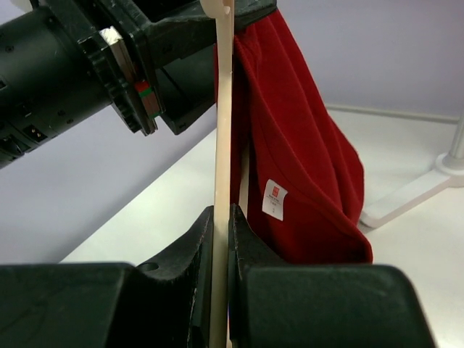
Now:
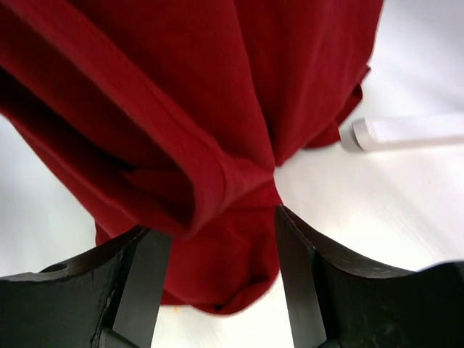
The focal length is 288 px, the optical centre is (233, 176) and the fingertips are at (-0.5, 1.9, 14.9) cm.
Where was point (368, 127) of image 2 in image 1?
[366, 212]
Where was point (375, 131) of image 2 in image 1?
[372, 212]
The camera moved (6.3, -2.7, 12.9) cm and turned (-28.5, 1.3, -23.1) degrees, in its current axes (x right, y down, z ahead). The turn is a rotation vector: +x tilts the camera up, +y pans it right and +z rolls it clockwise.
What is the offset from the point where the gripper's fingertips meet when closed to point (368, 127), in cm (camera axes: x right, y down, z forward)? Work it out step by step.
In image 1: (366, 212)
Lens distortion: small
Corrected for the turn = (366, 212) rotated by (28.5, -1.3, 23.1) degrees = (365, 119)
Parallax in y = 119 - 127 = -8 px, too small to triangulate
Estimated depth ≈ 30.0 cm
Right of the camera = (x - centre x) * depth / focal length = (368 - 233) * 30.0 / 288 = 14.1 cm
Down from the camera = (y - centre y) * depth / focal length = (127 - 176) * 30.0 / 288 = -5.1 cm
From the fingertips = (right, down, depth) - fingertips = (14.1, -5.1, 30.0) - (-0.5, 1.9, 14.9) = (14.6, -7.0, 15.1) cm
Between the fingers? no
